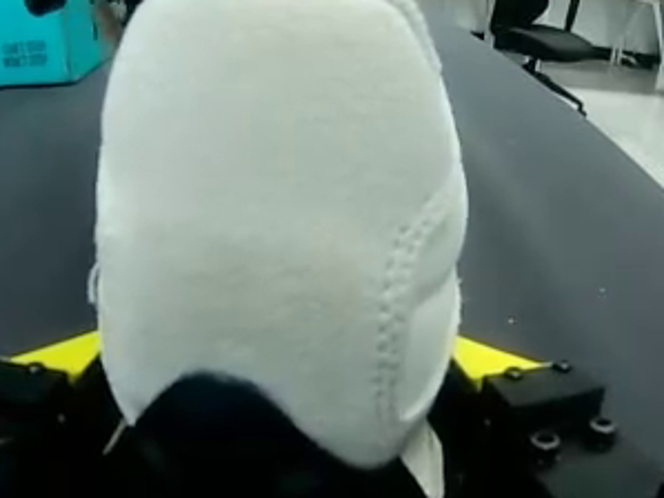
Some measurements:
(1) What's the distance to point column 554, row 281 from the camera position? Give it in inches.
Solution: around 7.3 in
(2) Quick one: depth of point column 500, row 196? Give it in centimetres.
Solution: around 23.3 cm
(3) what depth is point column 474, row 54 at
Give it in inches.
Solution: around 17.8 in
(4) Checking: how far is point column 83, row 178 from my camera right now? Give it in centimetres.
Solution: around 22.1 cm
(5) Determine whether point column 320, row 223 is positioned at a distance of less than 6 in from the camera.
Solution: yes
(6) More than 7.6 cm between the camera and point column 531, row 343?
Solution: yes
